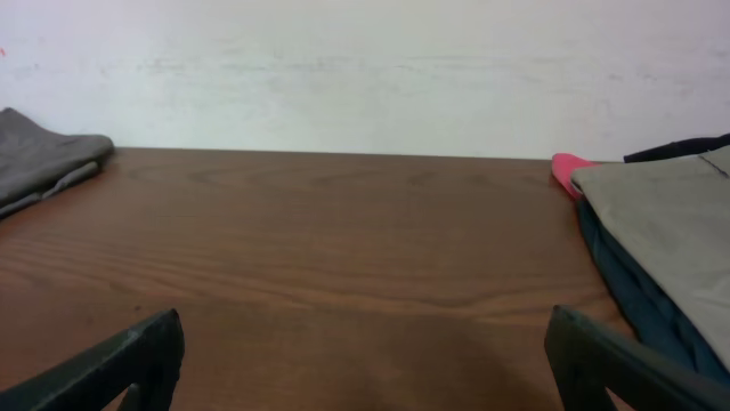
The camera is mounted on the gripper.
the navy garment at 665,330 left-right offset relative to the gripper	231 mm right.
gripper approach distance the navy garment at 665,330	144 mm.
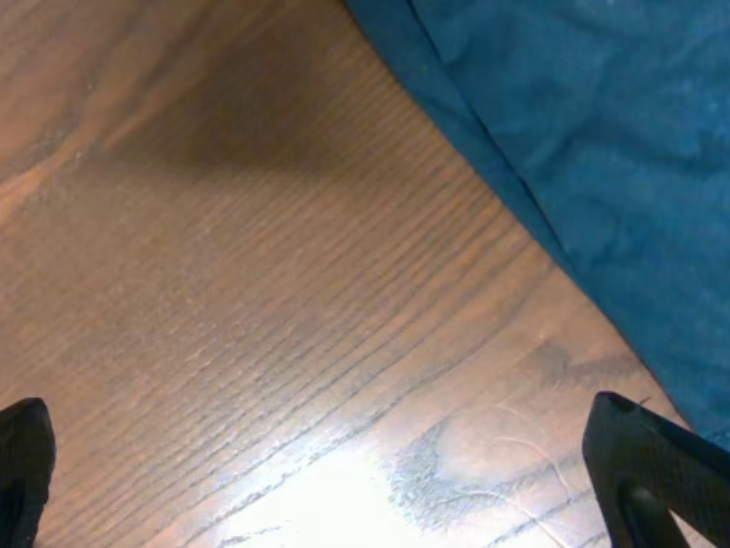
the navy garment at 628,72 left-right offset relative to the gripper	133 mm right.
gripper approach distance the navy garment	168 mm.
